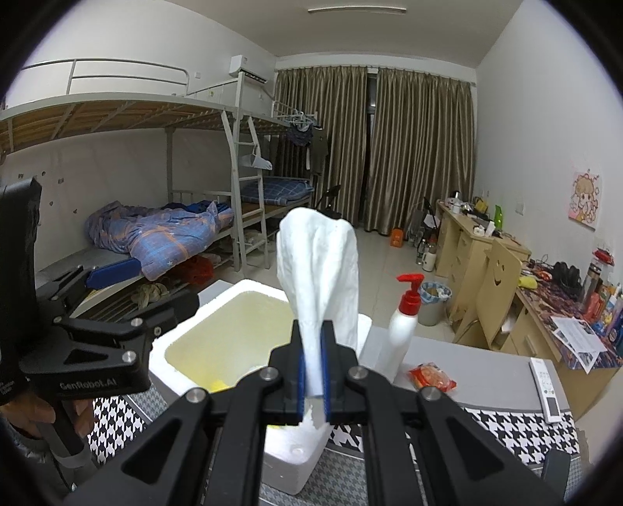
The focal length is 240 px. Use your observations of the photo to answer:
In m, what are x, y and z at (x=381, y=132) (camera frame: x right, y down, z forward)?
(1.062, -2.018, 3.109)

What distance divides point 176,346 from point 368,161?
3.862m

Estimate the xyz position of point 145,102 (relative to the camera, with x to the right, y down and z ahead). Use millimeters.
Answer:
(-996, -981, 910)

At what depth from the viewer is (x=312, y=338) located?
101 millimetres

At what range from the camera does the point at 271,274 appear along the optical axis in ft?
7.385

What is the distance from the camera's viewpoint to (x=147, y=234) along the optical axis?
1.175 m

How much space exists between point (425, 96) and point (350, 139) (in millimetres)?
1444

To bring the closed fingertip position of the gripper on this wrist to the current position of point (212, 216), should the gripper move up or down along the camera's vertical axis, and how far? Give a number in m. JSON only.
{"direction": "up", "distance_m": 0.379}

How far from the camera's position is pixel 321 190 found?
378.5 centimetres

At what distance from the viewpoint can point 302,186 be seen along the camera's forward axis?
3507mm

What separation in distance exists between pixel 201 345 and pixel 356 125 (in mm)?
3826

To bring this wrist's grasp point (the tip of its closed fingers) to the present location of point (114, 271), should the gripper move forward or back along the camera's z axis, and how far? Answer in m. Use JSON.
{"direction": "forward", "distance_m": 0.030}

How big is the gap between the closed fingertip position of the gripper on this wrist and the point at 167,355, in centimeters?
15.3

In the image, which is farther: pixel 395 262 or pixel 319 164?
pixel 319 164

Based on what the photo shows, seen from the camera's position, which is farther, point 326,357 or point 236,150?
point 236,150

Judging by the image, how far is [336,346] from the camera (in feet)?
0.315

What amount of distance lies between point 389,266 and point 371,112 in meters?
2.509

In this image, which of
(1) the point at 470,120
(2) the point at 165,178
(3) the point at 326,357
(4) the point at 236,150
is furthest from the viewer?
(1) the point at 470,120

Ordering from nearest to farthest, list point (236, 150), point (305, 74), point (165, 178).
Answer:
point (236, 150)
point (165, 178)
point (305, 74)

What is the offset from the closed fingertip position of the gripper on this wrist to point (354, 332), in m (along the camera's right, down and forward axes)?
(0.025, 0.003, 0.009)

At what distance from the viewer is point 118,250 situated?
1.284 metres

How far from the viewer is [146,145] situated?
1758 millimetres

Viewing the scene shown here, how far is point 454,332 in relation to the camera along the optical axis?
1.575 meters

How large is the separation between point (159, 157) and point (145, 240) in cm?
144.4

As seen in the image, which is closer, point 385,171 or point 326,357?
point 326,357

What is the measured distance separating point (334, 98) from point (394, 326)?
12.941ft

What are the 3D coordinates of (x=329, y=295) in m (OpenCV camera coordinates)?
(0.009, 0.015, 0.121)
